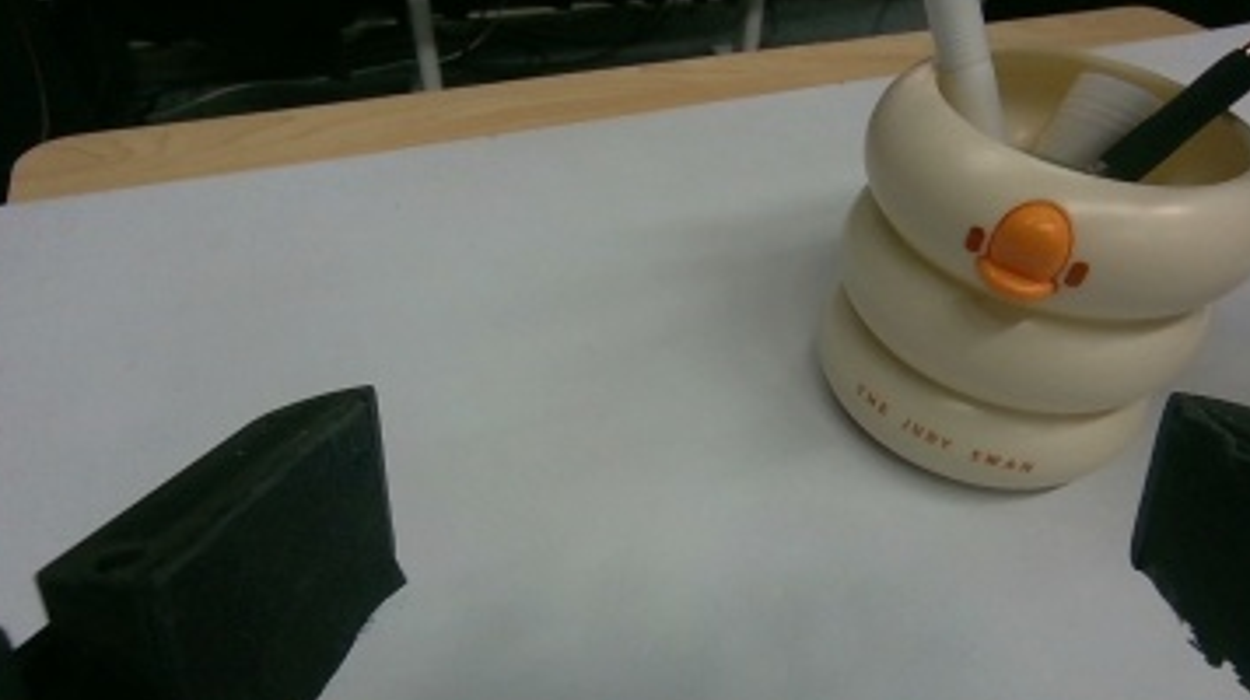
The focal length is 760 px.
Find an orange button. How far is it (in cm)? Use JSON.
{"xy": [1027, 257], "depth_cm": 16.4}
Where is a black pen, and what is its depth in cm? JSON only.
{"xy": [1237, 71], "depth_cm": 18.6}
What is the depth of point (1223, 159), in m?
0.192
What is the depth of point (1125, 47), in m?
0.513
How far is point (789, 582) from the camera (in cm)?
20.1
